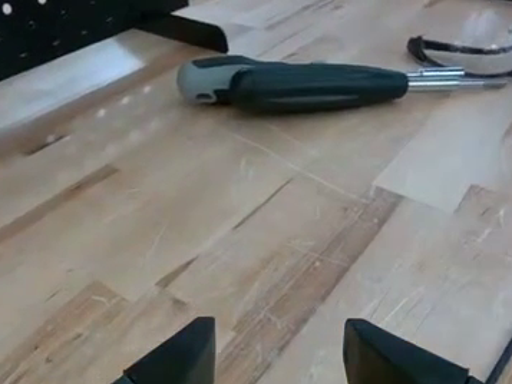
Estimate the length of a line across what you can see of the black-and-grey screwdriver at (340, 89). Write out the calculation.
Real span: about 2.8 cm
Opposite edges: (339, 108), (342, 65)
Apparent span = sqrt((342 - 339)^2 + (108 - 65)^2) = 43 px
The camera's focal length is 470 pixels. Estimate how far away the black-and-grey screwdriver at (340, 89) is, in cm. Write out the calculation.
Depth = focal length * real span / apparent span = 470 * 2.8 / 43 = 30.6 cm
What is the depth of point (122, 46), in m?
0.398
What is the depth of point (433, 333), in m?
0.181
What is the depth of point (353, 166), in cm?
26.4
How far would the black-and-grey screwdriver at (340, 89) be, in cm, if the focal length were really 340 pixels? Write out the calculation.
Depth = focal length * real span / apparent span = 340 * 2.8 / 43 = 22.1 cm
